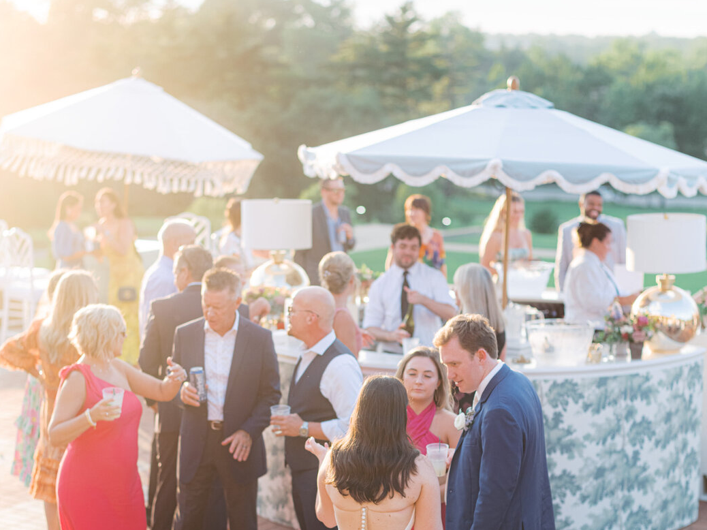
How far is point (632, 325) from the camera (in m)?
7.922
